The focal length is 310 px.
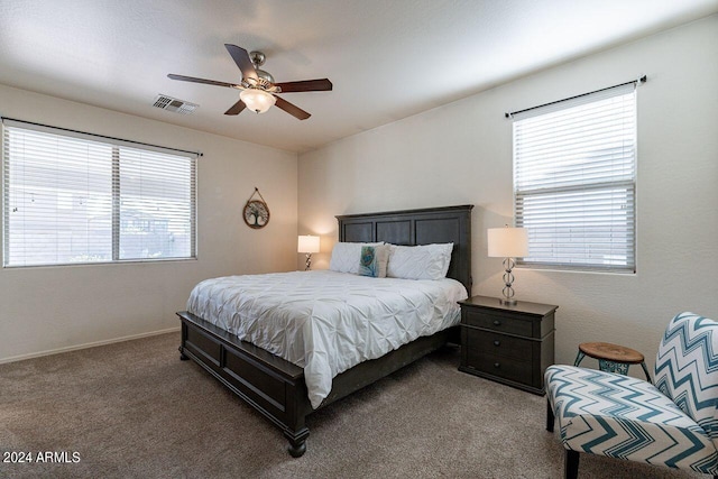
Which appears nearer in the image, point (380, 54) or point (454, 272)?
point (380, 54)

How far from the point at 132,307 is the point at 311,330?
329cm

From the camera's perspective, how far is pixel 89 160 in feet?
12.2

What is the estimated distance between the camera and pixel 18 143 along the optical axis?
3.31 m

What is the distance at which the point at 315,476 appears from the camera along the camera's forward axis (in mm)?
1633

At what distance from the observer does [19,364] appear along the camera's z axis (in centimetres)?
313

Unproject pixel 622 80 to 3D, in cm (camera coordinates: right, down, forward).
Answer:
(215, -130, 258)

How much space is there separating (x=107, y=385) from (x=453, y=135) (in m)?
4.14

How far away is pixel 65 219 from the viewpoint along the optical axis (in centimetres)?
357

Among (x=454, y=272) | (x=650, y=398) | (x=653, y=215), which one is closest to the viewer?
(x=650, y=398)

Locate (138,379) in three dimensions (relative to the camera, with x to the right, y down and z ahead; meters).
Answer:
(-1.92, 1.22, 2.75)

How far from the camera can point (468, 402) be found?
236cm

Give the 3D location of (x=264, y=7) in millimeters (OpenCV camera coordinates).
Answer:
(-640, -1567, 2123)

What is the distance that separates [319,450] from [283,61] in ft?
9.75

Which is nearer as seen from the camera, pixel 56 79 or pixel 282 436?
pixel 282 436

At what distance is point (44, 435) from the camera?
1961mm

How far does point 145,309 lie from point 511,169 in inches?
183

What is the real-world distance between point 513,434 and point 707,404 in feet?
3.17

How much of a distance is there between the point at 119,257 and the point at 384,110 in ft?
12.3

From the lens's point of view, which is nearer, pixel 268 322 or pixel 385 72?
pixel 268 322

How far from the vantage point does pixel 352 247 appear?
422 centimetres

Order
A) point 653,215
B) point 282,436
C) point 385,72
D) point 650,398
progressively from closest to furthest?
1. point 650,398
2. point 282,436
3. point 653,215
4. point 385,72

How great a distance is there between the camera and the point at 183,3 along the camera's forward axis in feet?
6.86
